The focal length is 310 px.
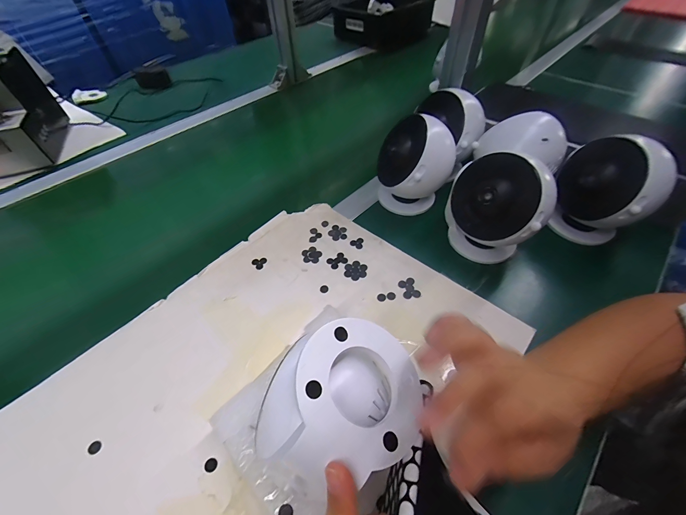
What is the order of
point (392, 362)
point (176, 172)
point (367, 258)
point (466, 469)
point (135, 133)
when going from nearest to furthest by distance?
1. point (466, 469)
2. point (392, 362)
3. point (367, 258)
4. point (135, 133)
5. point (176, 172)

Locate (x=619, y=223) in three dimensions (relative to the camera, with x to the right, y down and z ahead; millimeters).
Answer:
(329, -41, 366)

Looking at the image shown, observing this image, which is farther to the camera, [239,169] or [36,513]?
[239,169]

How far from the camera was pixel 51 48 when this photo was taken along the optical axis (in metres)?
0.784

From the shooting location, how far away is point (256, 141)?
4.702 feet

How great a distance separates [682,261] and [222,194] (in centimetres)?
156.5

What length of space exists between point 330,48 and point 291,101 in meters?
0.265

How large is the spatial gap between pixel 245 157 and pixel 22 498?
1393 millimetres

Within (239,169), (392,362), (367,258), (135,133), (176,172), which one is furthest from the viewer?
(239,169)

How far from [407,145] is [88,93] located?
2.753ft

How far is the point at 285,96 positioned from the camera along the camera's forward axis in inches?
52.66

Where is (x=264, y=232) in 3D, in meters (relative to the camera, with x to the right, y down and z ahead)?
(-0.110, -0.036, 0.433)

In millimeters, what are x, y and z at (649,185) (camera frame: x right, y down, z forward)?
(333, -78, 335)

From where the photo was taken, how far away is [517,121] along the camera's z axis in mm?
393

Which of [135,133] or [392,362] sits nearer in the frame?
[392,362]

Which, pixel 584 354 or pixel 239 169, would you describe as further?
pixel 239 169

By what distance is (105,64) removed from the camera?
0.872 meters

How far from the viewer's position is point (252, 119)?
136.9cm

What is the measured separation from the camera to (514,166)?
335mm

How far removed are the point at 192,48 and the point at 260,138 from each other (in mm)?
458

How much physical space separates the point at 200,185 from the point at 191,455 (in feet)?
4.460

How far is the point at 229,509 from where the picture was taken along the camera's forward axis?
241mm

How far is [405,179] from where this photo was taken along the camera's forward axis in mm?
394
